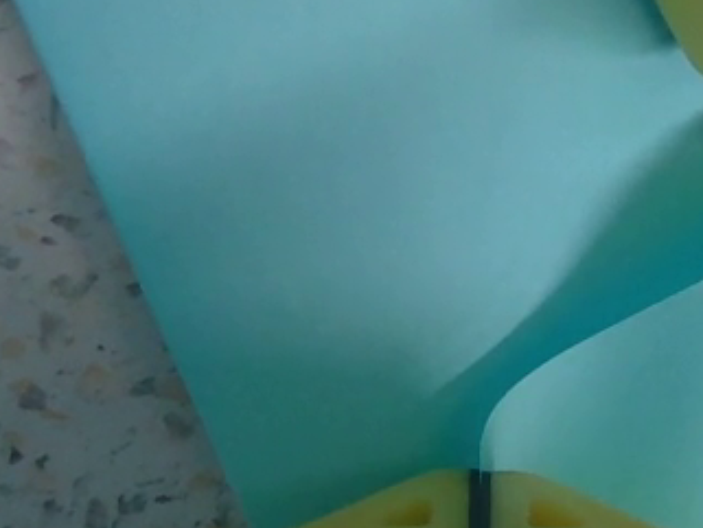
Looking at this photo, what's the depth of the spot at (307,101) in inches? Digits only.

3.4

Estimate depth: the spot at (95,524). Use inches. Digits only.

3.7

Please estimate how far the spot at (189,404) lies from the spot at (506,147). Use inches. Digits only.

1.7

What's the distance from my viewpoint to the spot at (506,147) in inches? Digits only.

3.5

